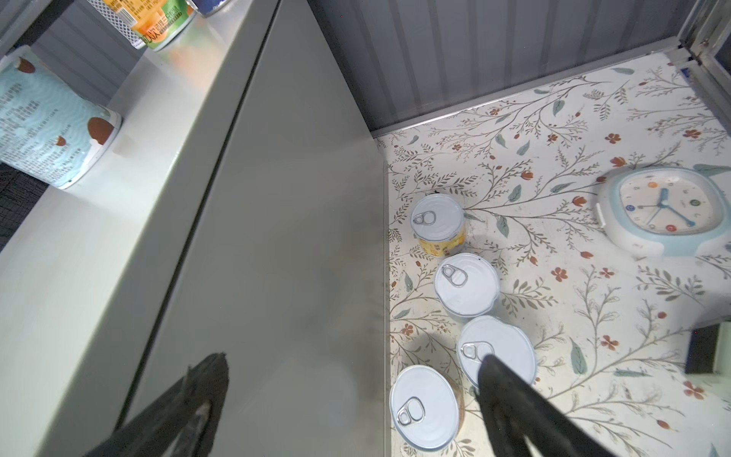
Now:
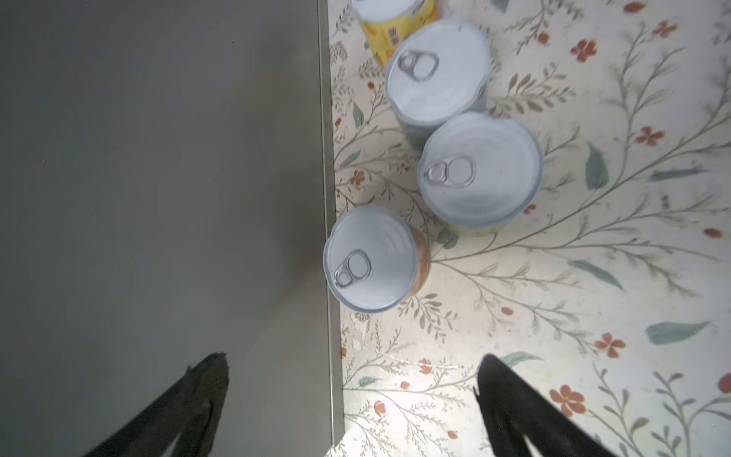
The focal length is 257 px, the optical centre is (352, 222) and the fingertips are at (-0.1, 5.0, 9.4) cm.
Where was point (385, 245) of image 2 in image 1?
[435, 397]
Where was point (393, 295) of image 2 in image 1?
[441, 439]
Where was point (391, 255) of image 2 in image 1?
[439, 406]
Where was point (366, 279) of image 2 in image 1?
[421, 422]
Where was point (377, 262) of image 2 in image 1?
[429, 409]
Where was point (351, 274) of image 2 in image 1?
[410, 416]
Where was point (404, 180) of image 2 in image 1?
[443, 339]
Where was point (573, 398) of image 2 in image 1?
out of view
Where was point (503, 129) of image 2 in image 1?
[510, 330]
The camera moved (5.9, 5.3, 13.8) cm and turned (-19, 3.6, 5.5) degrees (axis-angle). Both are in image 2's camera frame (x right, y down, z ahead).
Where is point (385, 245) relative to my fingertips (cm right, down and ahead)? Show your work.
Match in image 1: (435, 397)
Lens distortion: small, but non-square pixels can throw off triangulation
Depth by eye: about 18.8 cm
Right of the camera = (x - centre x) * depth / focal length = (385 - 352) * 18.8 / 257 = 2.4 cm
Down from the camera = (y - centre y) * depth / focal length = (245 - 222) * 18.8 / 257 = 1.7 cm
Offset = (right, down, depth) - fingertips = (2.4, 1.7, 18.8) - (-0.1, 5.0, 9.4) = (2.5, -3.3, 9.4) cm
Would the fingertips close on that exact spot? no
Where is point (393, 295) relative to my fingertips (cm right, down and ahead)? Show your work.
Match in image 1: (441, 439)
Lens distortion: small
Without the rotation = (441, 439) rotated by (19, -3.6, -5.5) degrees = (422, 313)
Parallax in x = 422 - 393 = 29 px
Pixels from centre = 422 - 352 = 70 px
Depth = (focal length * move right - pixels from centre * move ahead) / parallax = (257 * 5.9 - 70 * 13.8) / 29 = (1516.3 - 966) / 29 = 550.3 / 29 = 19.0 cm
Right of the camera: about 3.1 cm
Down from the camera: about 5.1 cm
Offset = (right, down, depth) - fingertips = (3.1, 5.1, 19.0) - (-0.1, 5.0, 9.4) = (3.2, 0.1, 9.6) cm
Would the fingertips close on that exact spot? no
